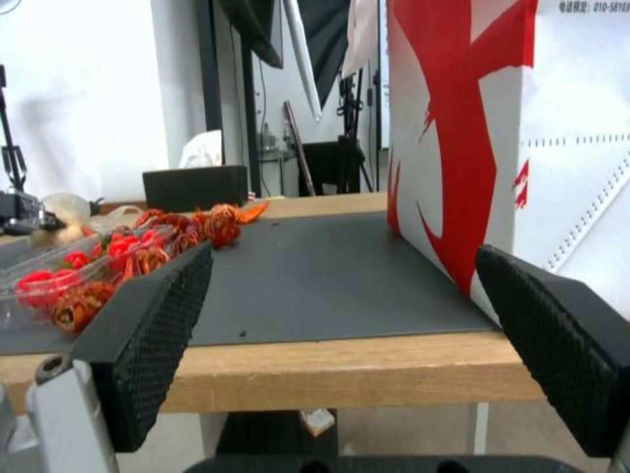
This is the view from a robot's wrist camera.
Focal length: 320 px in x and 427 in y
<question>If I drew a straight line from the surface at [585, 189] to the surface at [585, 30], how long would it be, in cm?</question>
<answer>about 6.2cm</answer>
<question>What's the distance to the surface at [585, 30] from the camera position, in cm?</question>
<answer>about 15.8cm</answer>
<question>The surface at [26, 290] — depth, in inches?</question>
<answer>about 9.8in</answer>
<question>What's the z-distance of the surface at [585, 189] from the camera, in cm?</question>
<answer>about 17.3cm</answer>
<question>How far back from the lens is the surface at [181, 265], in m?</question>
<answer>about 0.100m</answer>
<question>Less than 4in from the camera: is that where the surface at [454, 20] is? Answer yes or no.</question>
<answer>no</answer>
